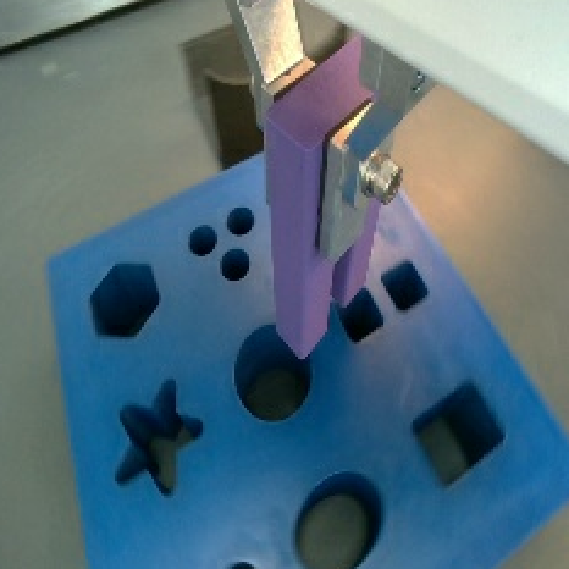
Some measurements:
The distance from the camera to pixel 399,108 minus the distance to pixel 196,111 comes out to -0.273 m.
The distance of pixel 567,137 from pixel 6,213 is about 0.393 m.
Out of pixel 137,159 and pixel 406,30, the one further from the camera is pixel 137,159.
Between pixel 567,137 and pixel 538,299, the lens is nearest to pixel 567,137.
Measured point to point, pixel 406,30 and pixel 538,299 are 0.274 m apart.
